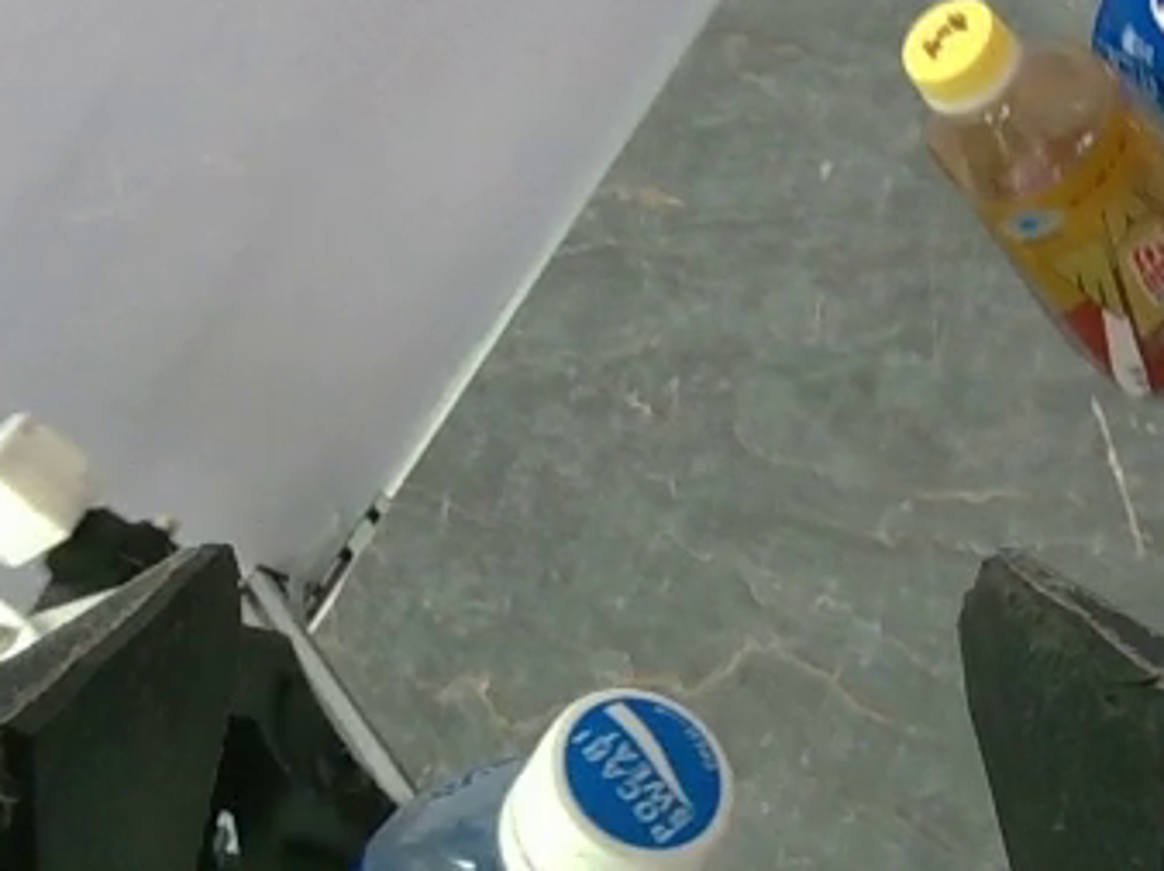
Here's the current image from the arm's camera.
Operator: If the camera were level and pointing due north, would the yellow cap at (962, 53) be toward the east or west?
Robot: East.
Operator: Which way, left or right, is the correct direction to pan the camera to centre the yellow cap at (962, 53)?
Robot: Right.
